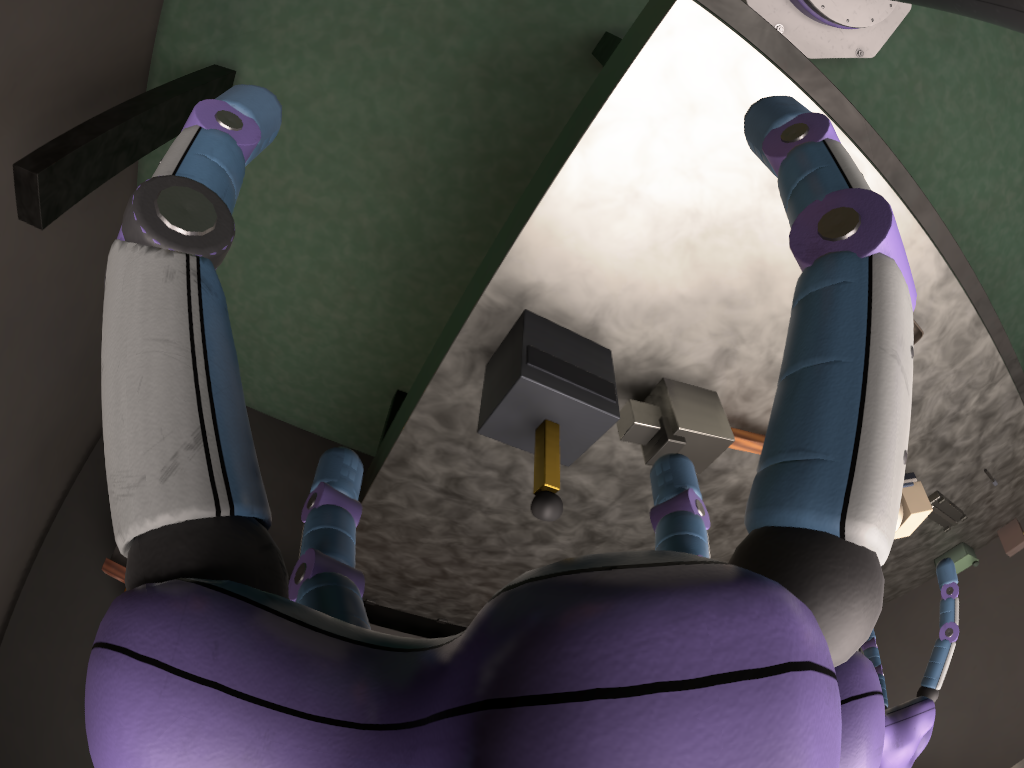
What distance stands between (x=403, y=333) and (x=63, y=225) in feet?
3.861

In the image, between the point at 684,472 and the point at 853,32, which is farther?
the point at 853,32

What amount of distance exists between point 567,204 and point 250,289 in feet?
4.677

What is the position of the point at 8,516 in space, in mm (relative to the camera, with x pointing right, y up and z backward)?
(-1633, -430, -945)

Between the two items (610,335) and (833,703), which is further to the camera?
(610,335)

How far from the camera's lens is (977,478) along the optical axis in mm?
829

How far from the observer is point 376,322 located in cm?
161.1

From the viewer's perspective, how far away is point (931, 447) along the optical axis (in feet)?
2.449

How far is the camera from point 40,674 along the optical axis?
2.842ft

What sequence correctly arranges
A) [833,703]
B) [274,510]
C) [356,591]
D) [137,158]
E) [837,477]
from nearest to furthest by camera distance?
[833,703], [837,477], [356,591], [137,158], [274,510]

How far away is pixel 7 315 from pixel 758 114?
1.554 meters

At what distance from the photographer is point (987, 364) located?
0.584m

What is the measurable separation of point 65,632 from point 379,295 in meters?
1.646

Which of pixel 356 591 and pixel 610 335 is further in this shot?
pixel 610 335

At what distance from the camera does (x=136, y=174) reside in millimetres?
1186

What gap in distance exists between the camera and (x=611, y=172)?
0.464m

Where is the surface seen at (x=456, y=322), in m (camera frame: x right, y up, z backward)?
(-0.077, 0.085, -0.673)

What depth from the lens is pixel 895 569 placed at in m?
1.187

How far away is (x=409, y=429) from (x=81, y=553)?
1.547 metres

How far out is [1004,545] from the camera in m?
1.008

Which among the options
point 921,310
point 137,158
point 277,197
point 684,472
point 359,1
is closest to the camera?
point 684,472

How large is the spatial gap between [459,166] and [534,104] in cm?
26.3

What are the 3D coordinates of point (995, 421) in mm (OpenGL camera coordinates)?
(1033, -80, -684)
